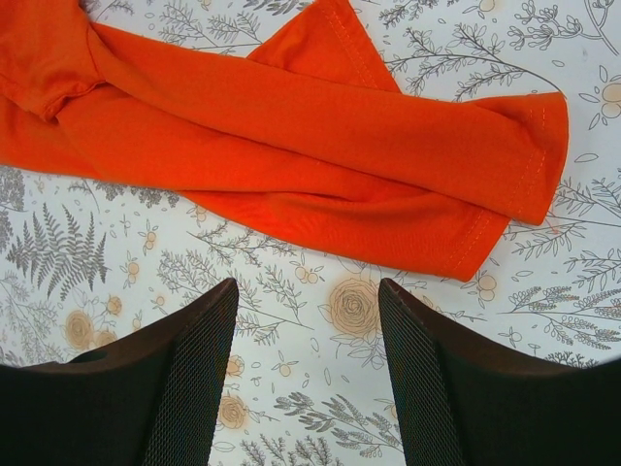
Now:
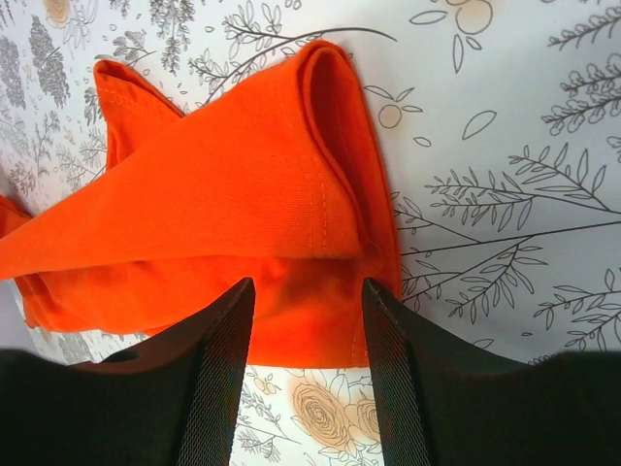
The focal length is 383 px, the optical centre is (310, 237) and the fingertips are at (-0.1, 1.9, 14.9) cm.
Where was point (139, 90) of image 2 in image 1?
[355, 21]
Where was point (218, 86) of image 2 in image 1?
[423, 56]
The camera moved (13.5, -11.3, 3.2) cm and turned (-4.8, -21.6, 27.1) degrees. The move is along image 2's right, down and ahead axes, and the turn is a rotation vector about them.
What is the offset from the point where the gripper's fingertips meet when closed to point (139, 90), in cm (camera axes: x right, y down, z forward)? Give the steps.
Match in image 1: (355, 21)
Lens distortion: small
Without the rotation = (355, 21) rotated by (4.8, 21.6, -27.1) degrees = (384, -72)
Disparity in x = 384 - 139 = 245 px
Pixels from centre = 384 - 310 = 74 px
Depth = (focal length * move right - pixels from centre * move ahead) / disparity = (383 * 13.5 - 74 * 3.2) / 245 = (5170.5 - 236.8) / 245 = 4933.7 / 245 = 20.1 cm
Right of the camera ~ -9.1 cm
Down from the camera ~ -7.8 cm
From the fingertips = (right, down, depth) - fingertips = (-9.1, -7.8, 20.1) - (-0.1, 1.9, 14.9) = (-9.0, -9.7, 5.2) cm
If I closed now, would that point be between the fingertips? no
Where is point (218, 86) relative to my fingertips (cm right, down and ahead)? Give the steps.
Match in image 1: (423, 56)
Lens distortion: small
Without the rotation = (423, 56) rotated by (4.8, 21.6, -27.1) degrees = (478, -95)
Disparity in x = 478 - 218 = 260 px
Pixels from centre = 478 - 310 = 168 px
Depth = (focal length * move right - pixels from centre * move ahead) / disparity = (383 * 13.5 - 168 * 3.2) / 260 = (5170.5 - 537.6) / 260 = 4632.9 / 260 = 17.8 cm
Right of the camera = (x - centre x) * depth / focal length = (218 - 310) * 17.8 / 383 = -4.3 cm
Down from the camera = (y - centre y) * depth / focal length = (86 - 237) * 17.8 / 383 = -7.0 cm
From the fingertips = (right, down, depth) - fingertips = (-4.3, -7.0, 17.8) - (-0.1, 1.9, 14.9) = (-4.2, -8.9, 2.9) cm
If I closed now, would that point be between the fingertips? no
